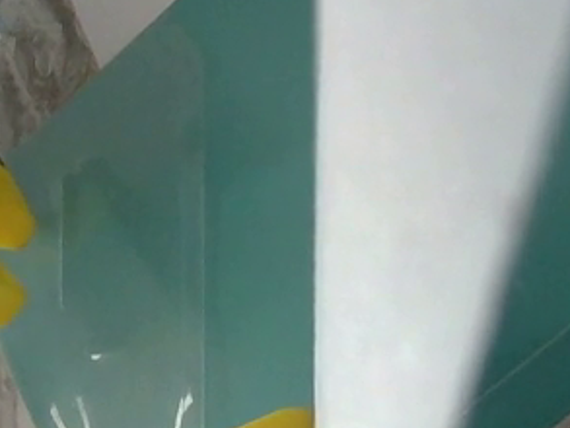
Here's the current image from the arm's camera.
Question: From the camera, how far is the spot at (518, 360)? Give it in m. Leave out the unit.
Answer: 0.271

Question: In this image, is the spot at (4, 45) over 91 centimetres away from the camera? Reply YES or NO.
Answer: NO.

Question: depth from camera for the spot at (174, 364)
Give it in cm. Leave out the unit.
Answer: 32.9

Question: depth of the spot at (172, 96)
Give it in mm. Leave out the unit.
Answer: 360

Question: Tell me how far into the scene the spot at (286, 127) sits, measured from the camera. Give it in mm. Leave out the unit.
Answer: 331

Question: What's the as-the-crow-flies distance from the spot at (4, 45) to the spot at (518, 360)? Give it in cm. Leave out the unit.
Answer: 31.4

